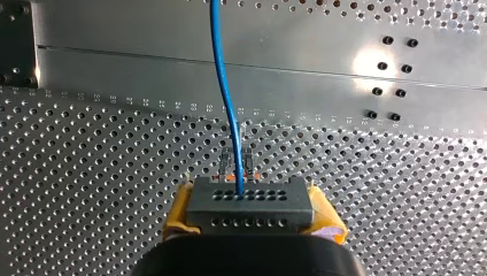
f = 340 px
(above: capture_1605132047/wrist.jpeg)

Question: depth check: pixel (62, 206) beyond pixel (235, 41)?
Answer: yes

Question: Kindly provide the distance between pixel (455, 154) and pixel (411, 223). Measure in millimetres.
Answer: I get 111 millimetres.

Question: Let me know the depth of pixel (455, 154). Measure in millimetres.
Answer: Somewhere near 460 millimetres.

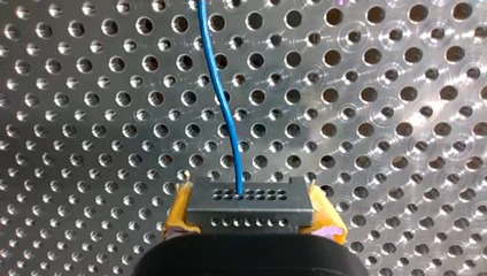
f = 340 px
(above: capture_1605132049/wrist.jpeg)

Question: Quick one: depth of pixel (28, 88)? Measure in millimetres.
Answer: Depth: 211 millimetres.

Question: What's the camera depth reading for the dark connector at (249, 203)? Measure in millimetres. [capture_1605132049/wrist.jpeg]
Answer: Its depth is about 117 millimetres.

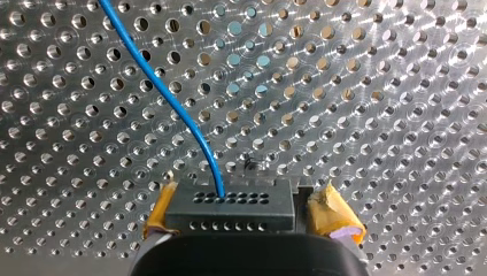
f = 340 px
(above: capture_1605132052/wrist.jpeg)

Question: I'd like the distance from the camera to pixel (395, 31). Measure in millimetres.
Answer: About 225 millimetres.

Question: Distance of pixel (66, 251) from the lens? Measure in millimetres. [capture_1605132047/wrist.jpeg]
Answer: 497 millimetres, roughly.

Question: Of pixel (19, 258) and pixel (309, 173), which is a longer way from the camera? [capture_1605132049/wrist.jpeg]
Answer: Pixel (19, 258), by depth.

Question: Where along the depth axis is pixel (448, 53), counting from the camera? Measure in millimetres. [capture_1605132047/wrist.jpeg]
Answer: 420 millimetres.

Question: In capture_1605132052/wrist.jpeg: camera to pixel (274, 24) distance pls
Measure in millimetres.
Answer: 224 millimetres.

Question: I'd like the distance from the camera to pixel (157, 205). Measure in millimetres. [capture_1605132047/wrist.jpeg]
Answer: Roughly 477 millimetres.

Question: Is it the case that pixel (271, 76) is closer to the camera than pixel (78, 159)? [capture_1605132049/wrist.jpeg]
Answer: yes

